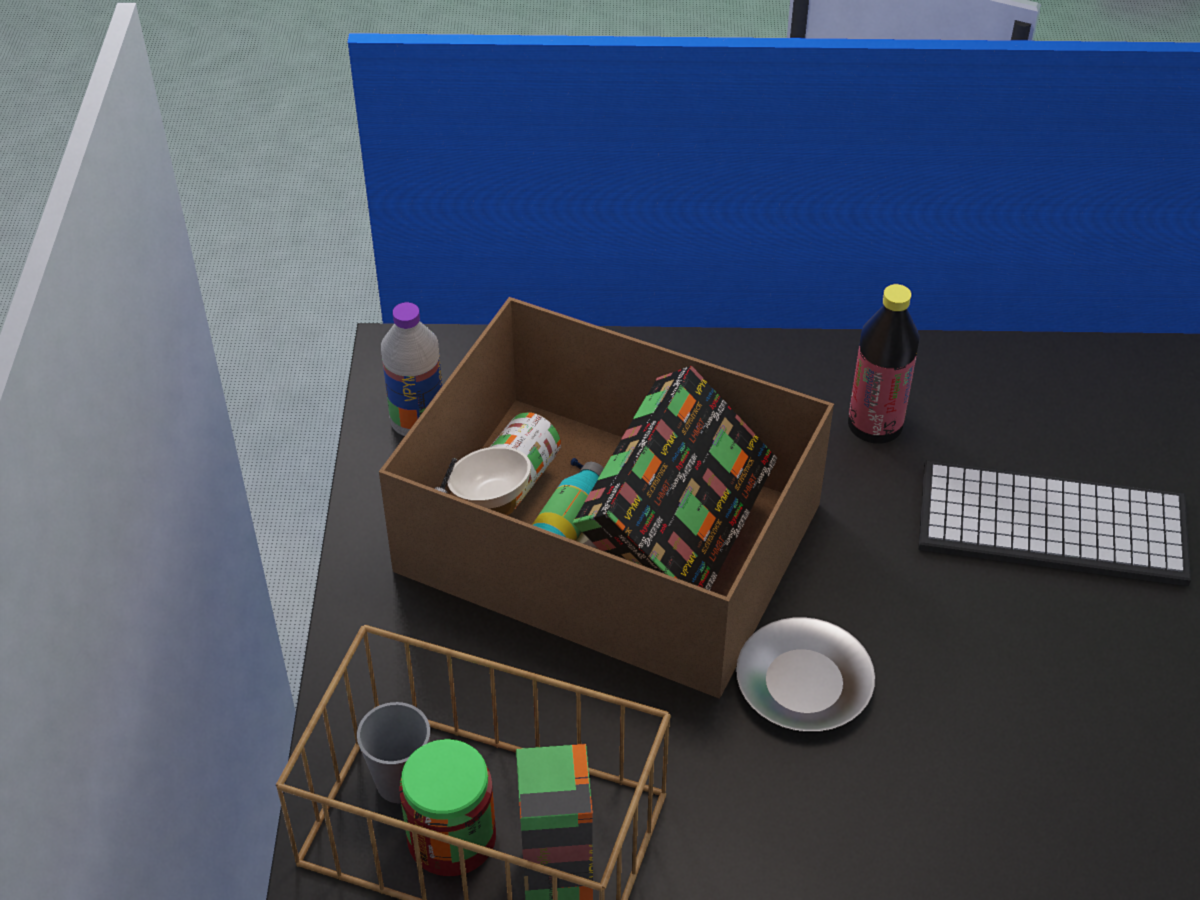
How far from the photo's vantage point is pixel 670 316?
8.383 ft

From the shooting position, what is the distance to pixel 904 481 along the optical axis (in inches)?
81.79

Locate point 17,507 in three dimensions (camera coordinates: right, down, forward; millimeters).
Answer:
(-518, 51, 1565)

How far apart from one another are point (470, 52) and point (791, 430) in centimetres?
65.8

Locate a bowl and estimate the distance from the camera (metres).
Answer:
(490,476), 1.945 metres

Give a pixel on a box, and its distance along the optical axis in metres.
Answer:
[678,482], 1.880 metres

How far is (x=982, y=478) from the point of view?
205.8 cm

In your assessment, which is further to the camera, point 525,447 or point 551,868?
point 525,447

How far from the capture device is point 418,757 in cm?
168.2

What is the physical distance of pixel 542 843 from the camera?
1.59 m

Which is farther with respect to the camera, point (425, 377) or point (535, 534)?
point (425, 377)

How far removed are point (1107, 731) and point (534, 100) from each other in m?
1.06

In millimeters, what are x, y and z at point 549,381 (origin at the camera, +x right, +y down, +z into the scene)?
(-61, -82, 2109)

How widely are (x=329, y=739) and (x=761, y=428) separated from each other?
608 millimetres

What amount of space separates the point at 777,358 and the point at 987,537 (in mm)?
374

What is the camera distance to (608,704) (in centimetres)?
186.6

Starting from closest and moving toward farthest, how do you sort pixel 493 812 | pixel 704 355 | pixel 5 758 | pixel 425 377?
pixel 5 758 → pixel 493 812 → pixel 425 377 → pixel 704 355

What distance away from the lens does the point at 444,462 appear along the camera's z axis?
2012 millimetres

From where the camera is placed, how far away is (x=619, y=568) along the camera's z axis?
1788mm
